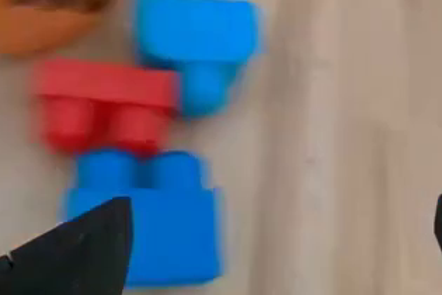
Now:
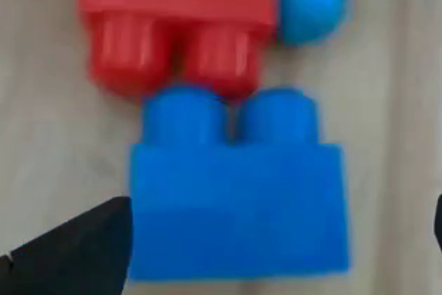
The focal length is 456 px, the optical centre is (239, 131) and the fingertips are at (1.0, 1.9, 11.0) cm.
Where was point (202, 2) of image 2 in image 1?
[124, 90]
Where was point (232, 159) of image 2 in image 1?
[141, 199]
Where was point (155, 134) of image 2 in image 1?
[87, 182]
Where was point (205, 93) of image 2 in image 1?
[124, 153]
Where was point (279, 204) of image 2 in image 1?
[173, 231]
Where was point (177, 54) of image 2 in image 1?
[104, 125]
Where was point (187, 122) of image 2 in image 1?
[110, 174]
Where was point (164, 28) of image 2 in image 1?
[95, 107]
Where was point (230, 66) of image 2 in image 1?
[142, 135]
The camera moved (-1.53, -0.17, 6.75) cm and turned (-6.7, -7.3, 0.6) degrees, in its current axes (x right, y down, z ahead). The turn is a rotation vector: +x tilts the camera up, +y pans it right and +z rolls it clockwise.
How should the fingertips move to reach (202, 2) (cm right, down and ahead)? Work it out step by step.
In image 1: (124, 90)
Lens distortion: small
With the camera's turn undone = (124, 90) rotated by (6.7, 7.3, -0.6) degrees = (182, 38)
Disparity in y = 38 − 2 = 36 px
Pixels from centre = 38 − 131 = -93 px
Depth = (focal length × move down − pixels from centre × move ahead) ÷ disparity = (456 × (-0.17) − (-93) × 6.75) ÷ 36 = (-77.52 − (-627.75)) ÷ 36 = 550.23 ÷ 36 = 15.3 cm
Right of the camera = (x − centre x) × depth ÷ focal length = (202 − 239) × 15.3 ÷ 456 = -1.2 cm
Down from the camera = (y − centre y) × depth ÷ focal length = (2 − 131) × 15.3 ÷ 456 = -4.3 cm
From the fingertips = (right, down, depth) − fingertips = (-1.2, -4.3, 15.3) − (1.0, 1.9, 11.0) = (-2.2, -6.2, 4.3) cm
Between the fingers? no
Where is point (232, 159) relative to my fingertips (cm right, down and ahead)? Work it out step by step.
In image 1: (141, 199)
Lens distortion: small
With the camera's turn undone = (141, 199) rotated by (6.7, 7.3, -0.6) degrees = (202, 145)
Disparity in x = 202 − 232 = -30 px
Pixels from centre = 202 − 239 = -37 px
Depth = (focal length × move right − pixels from centre × move ahead) ÷ disparity = (456 × (-1.53) − (-37) × 6.75) ÷ (-30) = (-697.68 − (-249.75)) ÷ (-30) = -447.93 ÷ (-30) = 14.9 cm
Right of the camera = (x − centre x) × depth ÷ focal length = (232 − 239) × 14.9 ÷ 456 = -0.2 cm
Down from the camera = (y − centre y) × depth ÷ focal length = (159 − 131) × 14.9 ÷ 456 = 0.9 cm
From the fingertips = (right, down, depth) − fingertips = (-0.2, 0.9, 14.9) − (1.0, 1.9, 11.0) = (-1.2, -1.0, 3.9) cm
Between the fingers? no
